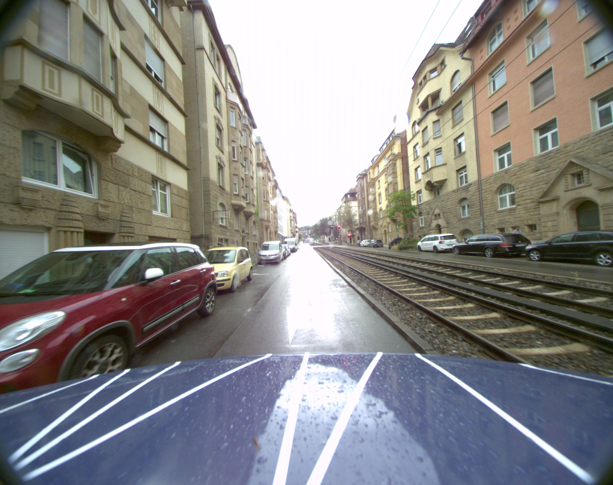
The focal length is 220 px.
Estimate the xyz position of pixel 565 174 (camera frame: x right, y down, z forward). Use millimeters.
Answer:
(15754, -4308, 13135)

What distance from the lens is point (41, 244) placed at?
5.68m

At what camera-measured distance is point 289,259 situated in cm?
2097

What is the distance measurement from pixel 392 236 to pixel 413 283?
35.3 metres

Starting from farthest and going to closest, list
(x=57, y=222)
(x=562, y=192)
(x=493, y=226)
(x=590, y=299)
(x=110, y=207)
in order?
(x=493, y=226), (x=562, y=192), (x=110, y=207), (x=57, y=222), (x=590, y=299)

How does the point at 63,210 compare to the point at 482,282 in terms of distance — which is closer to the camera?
the point at 63,210

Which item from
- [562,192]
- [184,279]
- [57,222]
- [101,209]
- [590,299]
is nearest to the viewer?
[184,279]

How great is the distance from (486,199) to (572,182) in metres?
6.31

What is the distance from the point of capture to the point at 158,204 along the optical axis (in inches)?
412

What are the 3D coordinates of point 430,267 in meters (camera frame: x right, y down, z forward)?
(6.79, 1.27, 11.92)

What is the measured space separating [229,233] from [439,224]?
24.2m

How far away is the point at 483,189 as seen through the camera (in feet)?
63.6

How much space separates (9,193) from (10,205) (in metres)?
0.27

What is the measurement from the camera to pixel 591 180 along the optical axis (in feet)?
39.5

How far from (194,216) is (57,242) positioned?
9.90 meters

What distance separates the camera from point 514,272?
8950mm

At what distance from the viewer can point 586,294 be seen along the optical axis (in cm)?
531

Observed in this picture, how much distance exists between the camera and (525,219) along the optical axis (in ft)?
52.1

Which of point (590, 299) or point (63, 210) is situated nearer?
point (590, 299)

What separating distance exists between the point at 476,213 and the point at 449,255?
21.0 feet

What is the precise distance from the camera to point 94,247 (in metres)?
7.36

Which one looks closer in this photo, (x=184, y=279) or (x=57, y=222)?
(x=184, y=279)

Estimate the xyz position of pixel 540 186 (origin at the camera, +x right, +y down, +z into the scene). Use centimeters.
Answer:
(1592, -402, 1476)
